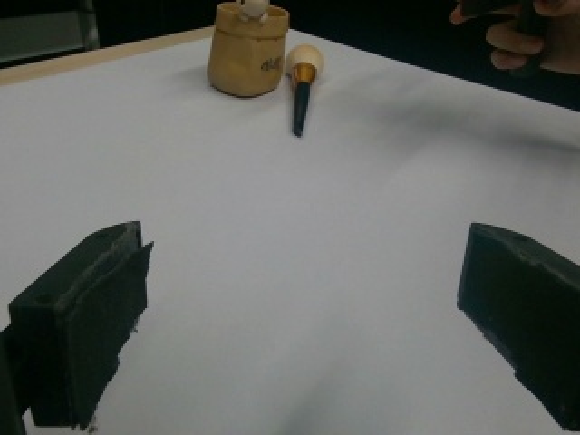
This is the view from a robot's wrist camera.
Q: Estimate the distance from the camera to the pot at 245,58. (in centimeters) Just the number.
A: 38.3
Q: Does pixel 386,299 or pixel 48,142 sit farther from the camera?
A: pixel 48,142
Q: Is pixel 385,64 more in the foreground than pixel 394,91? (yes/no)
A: no
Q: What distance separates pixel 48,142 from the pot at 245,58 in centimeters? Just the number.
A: 19.5
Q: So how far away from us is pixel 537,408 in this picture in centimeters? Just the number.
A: 19.1
